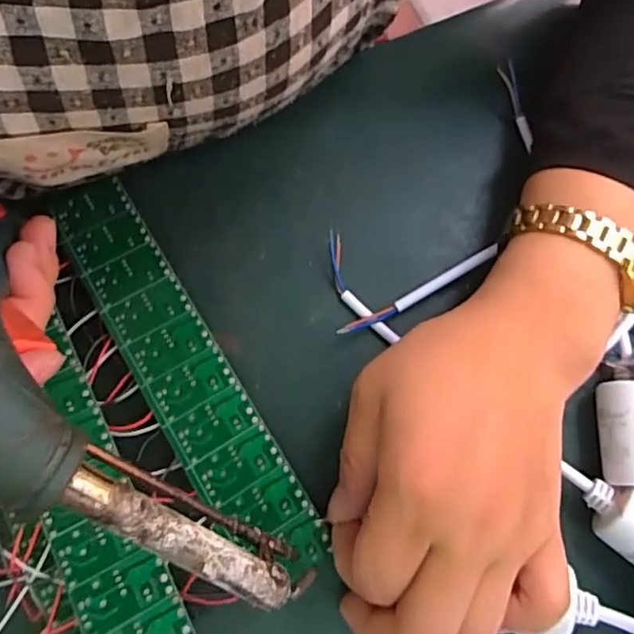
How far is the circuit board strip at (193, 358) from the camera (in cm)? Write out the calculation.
Opposite edges: (76, 190), (298, 568)
Real span ≈ 19.7 cm
Span in the image = √((298 − 76)² + (568 − 190)²) = 438 px
Focal length ≈ 590 px
Distance = focal length × real span / span in the image = 590 × 19.7 / 438 = 26.5 cm
